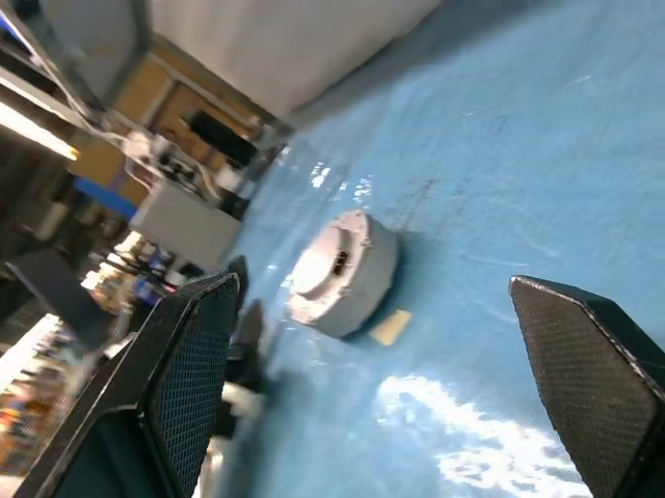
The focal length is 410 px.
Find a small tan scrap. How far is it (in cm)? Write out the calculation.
Location: (391, 328)
Endpoints: (377, 341), (407, 311)
Size in pixels = sqrt((407 - 377)**2 + (341 - 311)**2) = 42 px
Physical size ~ 2.8 cm
Distance from the camera = focal length * physical size / size in pixels = 410 * 2.8 / 42 = 27.3 cm
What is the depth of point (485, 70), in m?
0.331
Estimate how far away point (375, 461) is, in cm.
20.8
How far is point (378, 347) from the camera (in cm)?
25.7
